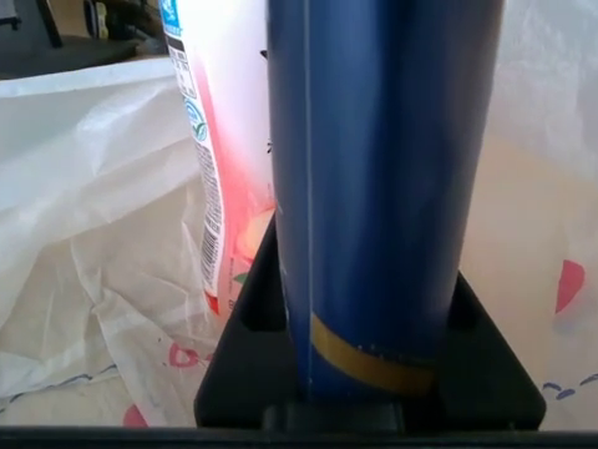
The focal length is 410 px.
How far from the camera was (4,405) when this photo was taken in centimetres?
16.4

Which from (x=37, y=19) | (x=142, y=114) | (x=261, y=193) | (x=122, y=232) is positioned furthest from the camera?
(x=37, y=19)

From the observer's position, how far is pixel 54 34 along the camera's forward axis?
0.590 metres

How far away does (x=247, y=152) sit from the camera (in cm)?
12.7

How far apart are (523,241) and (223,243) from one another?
0.135m

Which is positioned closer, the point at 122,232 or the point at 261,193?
the point at 261,193

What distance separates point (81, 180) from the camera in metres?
0.212

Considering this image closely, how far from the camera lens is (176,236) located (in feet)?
0.787

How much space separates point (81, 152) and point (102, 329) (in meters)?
0.086

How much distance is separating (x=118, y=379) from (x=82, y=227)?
0.098 metres

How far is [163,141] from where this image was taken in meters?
0.221

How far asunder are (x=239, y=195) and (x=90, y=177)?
0.115m

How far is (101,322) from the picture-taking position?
197mm

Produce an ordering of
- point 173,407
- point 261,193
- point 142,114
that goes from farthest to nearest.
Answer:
point 142,114 → point 173,407 → point 261,193

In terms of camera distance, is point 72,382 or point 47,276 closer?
point 72,382

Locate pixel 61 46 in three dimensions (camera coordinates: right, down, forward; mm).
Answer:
(-348, -261, 608)

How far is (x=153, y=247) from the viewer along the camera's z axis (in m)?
0.235

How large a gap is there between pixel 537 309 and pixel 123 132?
21.0 centimetres

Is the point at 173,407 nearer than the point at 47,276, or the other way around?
the point at 173,407

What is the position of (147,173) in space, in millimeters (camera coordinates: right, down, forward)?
(-85, -28, 233)

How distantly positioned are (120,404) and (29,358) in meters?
0.051

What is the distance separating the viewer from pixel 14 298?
0.204 meters

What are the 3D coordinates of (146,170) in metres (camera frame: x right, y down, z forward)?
(-0.085, -0.030, 0.230)
